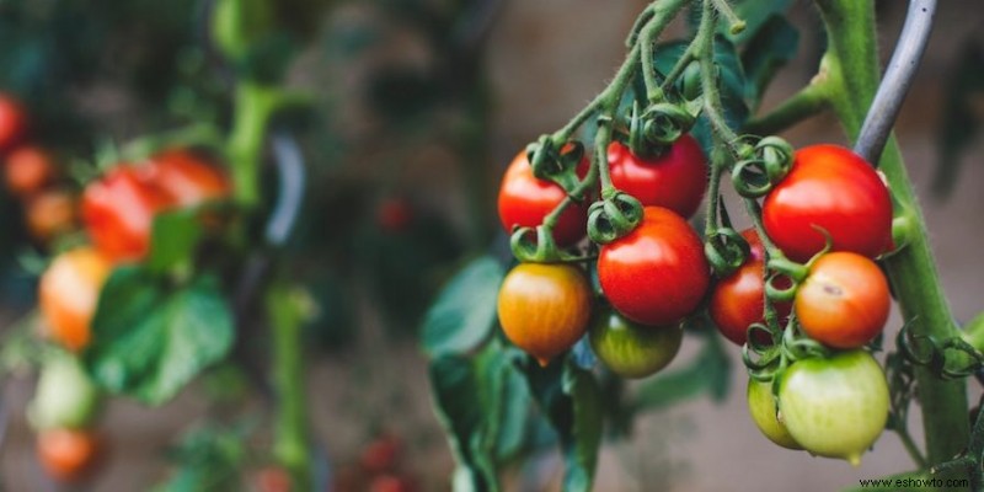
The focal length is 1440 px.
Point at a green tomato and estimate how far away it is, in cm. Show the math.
Pixel: (835, 404)
Edge pixels: (779, 404), (888, 404)
Apparent size = 888 - 779 = 109 px
True size ≈ 3.4 cm
Depth = focal length × true size / apparent size = 1440 × 3.4 / 109 = 44.9 cm
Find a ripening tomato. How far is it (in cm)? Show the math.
Pixel: (829, 206)
Edge pixels: (763, 204), (891, 206)
Apparent size = √((891 - 763)² + (206 - 204)²) = 128 px
True size ≈ 4.1 cm
Depth = focal length × true size / apparent size = 1440 × 4.1 / 128 = 46.1 cm
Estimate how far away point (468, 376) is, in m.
0.651
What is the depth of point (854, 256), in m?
0.451
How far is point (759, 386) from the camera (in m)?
0.479
